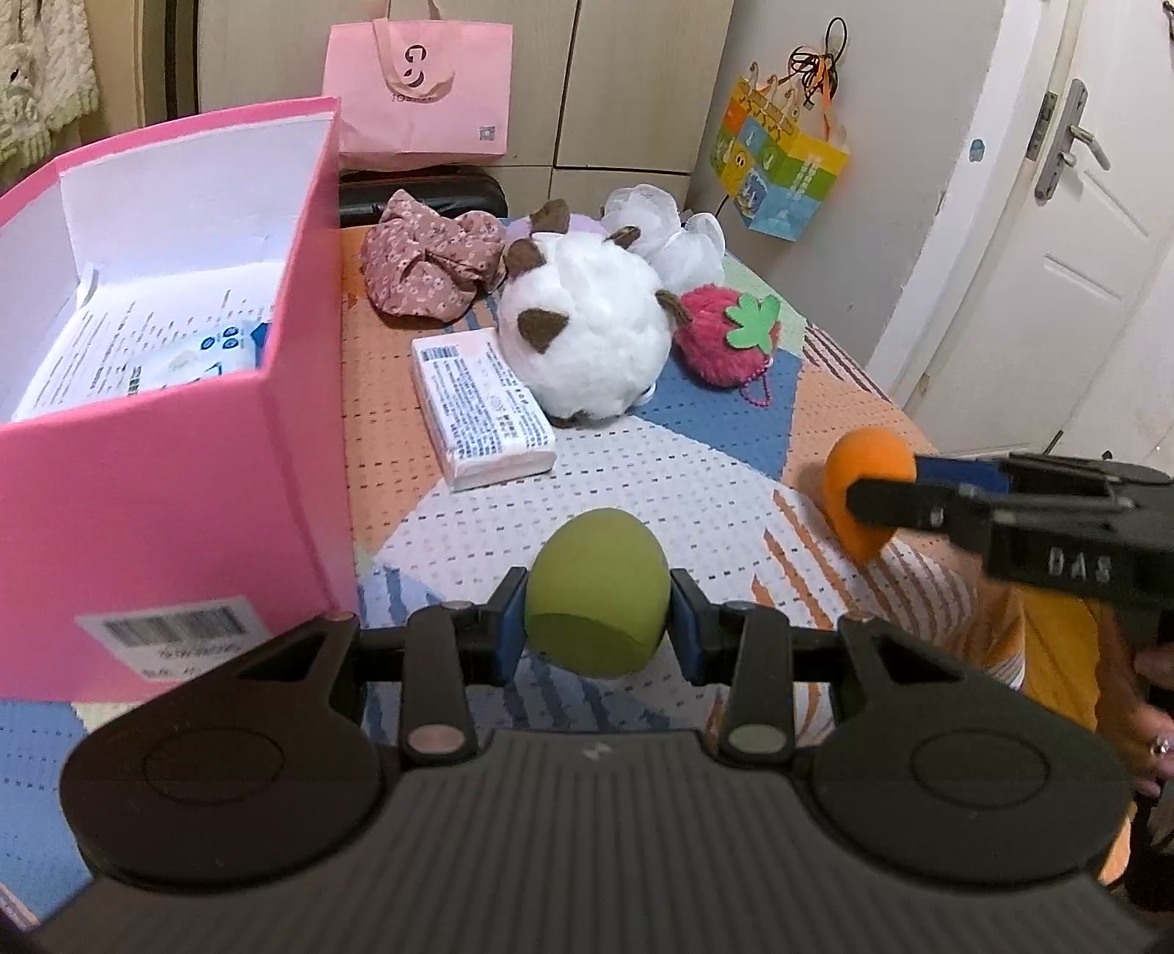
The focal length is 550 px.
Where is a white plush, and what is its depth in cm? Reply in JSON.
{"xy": [579, 330], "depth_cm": 20.6}
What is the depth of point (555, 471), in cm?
21.8
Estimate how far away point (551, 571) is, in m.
0.132
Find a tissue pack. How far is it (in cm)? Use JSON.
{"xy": [481, 404], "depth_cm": 20.5}
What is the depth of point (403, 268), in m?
0.253
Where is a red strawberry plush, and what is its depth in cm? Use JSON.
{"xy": [723, 335], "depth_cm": 25.5}
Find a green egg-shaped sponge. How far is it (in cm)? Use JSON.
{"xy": [599, 587], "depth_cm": 12.6}
